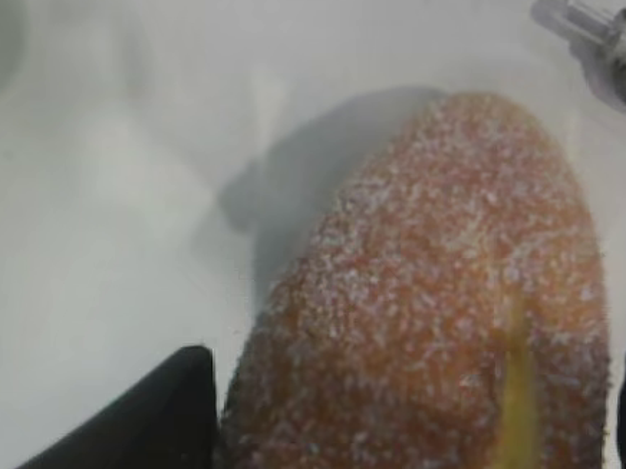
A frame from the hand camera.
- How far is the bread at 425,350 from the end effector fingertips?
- That's about 2.6cm.
